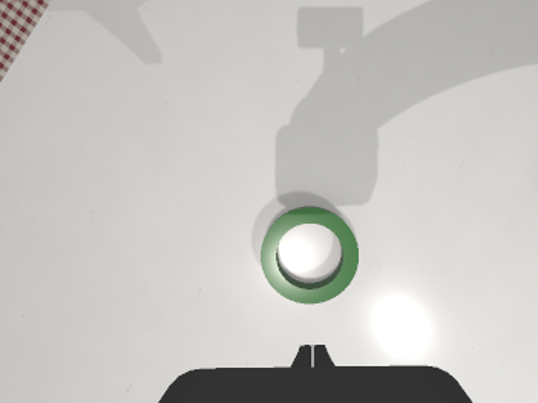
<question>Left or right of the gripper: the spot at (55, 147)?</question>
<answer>Looks like left.</answer>
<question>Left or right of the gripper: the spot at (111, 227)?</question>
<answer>Looks like left.</answer>
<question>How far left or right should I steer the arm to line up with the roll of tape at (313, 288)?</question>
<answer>Around 3 mm right.</answer>
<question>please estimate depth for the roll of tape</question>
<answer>Looks like 376 mm.</answer>
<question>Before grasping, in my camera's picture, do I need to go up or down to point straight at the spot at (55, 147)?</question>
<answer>Direction: up.</answer>
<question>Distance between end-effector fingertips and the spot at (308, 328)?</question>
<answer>252 mm.</answer>
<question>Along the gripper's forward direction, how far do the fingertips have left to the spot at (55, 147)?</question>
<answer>That'd be 230 mm.</answer>
